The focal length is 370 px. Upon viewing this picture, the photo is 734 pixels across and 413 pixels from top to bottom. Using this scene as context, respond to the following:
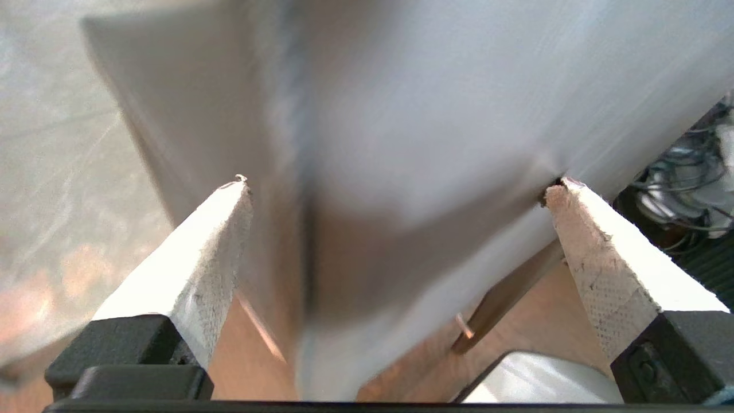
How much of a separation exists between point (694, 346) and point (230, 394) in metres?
0.743

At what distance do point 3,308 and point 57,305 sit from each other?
8.5cm

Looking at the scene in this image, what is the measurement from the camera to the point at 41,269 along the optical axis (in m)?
0.731

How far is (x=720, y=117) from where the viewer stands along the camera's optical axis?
686 mm

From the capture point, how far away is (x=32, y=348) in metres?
0.651

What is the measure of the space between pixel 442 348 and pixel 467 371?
66 millimetres

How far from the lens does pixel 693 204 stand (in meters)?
0.685

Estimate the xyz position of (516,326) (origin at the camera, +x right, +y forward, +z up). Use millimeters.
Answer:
(341, 843, -266)

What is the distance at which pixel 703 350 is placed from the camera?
0.067 meters

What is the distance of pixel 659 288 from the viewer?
0.260 ft

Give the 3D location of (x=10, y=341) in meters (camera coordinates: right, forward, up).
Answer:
(-0.636, 0.651, -0.233)

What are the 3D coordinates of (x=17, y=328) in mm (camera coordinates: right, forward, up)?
(-637, 666, -215)

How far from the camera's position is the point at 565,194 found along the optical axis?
12.2 centimetres

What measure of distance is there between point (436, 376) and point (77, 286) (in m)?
0.742

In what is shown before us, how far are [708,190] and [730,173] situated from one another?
4.5 centimetres

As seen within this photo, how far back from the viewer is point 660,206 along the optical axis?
2.279 feet

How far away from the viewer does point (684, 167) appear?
27.08 inches
